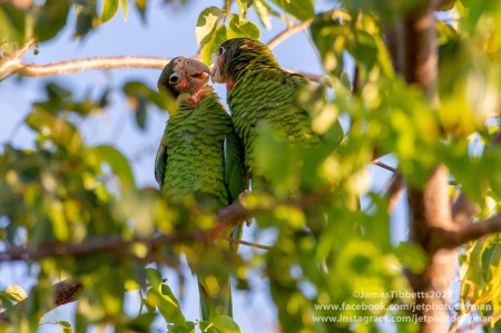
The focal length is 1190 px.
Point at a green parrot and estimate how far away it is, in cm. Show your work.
Pixel: (202, 166)
Endpoints: (186, 57), (219, 313)
Apparent size = √((219 − 186)² + (313 − 57)²) = 258 px
Physical size ≈ 30.0 cm
Distance = focal length × physical size ÷ apparent size = 1190 × 30.0 ÷ 258 = 138.4 cm
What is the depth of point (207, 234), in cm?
83.1
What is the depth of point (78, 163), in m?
0.82
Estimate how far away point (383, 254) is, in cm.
80.2
